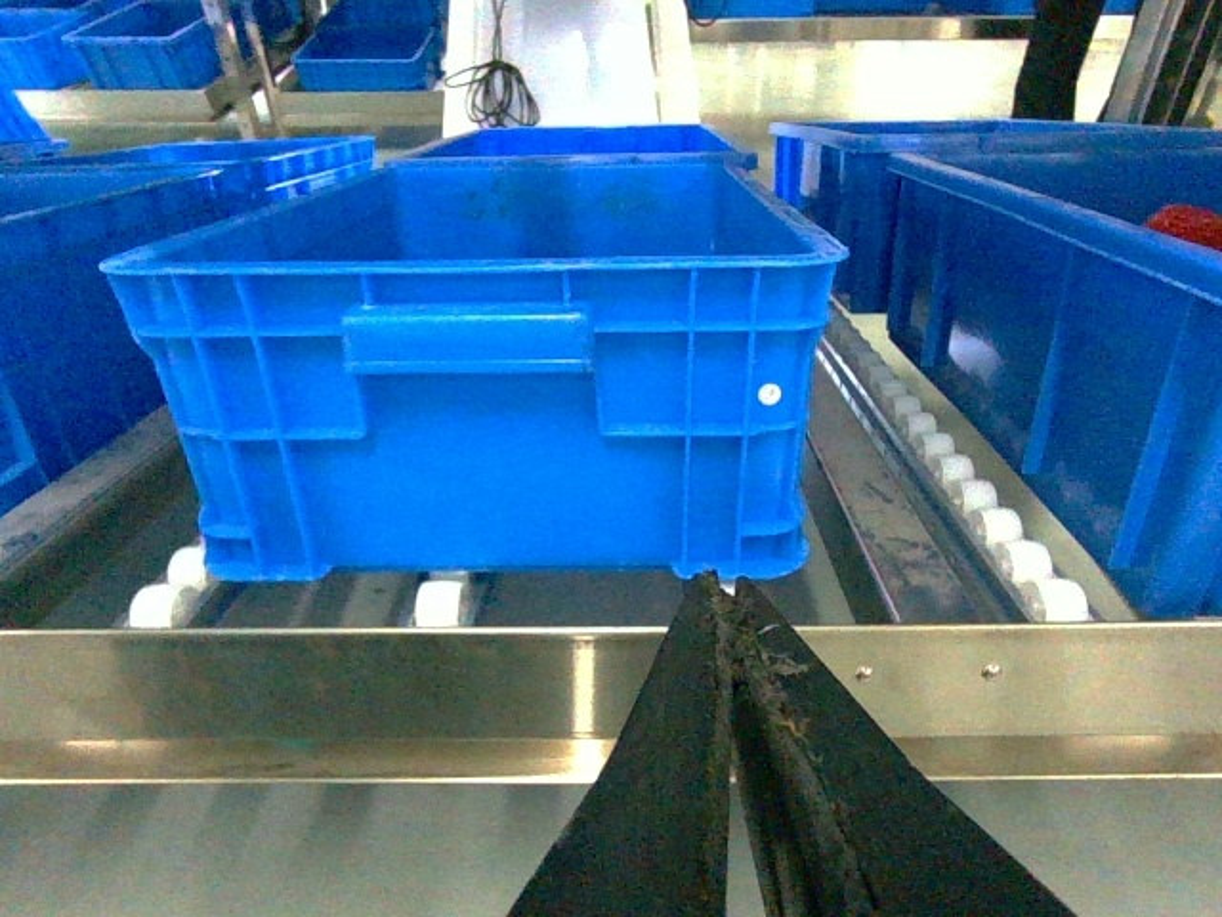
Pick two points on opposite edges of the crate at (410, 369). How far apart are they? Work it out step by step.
True size ≈ 29.2 cm
Edges: (160, 371), (811, 366)
Size in pixels = √((811 − 160)² + (371 − 366)²) = 651 px
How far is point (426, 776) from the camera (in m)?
0.347
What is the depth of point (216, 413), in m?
0.344
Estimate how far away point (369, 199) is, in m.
0.642
